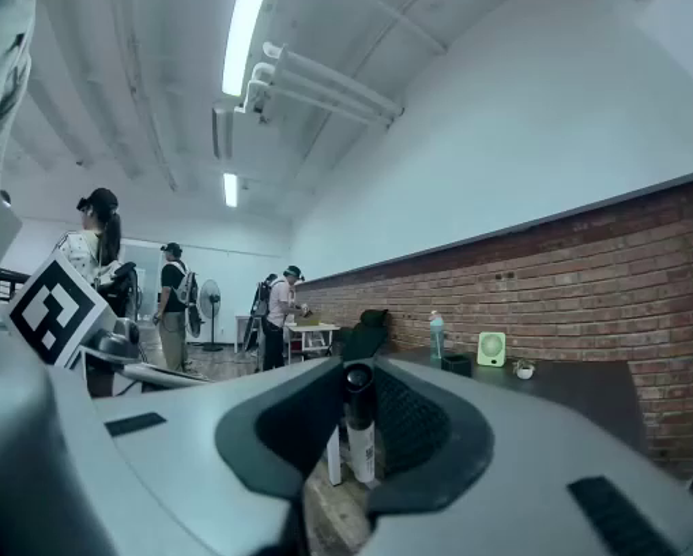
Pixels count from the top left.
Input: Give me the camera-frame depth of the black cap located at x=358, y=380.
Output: 103mm
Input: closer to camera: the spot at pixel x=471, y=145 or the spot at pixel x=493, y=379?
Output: the spot at pixel x=493, y=379
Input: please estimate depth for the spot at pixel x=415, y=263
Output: 1606mm
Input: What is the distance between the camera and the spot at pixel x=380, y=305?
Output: 2006mm
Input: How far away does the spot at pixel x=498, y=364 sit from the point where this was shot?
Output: 810mm
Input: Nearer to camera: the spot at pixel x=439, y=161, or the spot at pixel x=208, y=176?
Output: the spot at pixel x=439, y=161
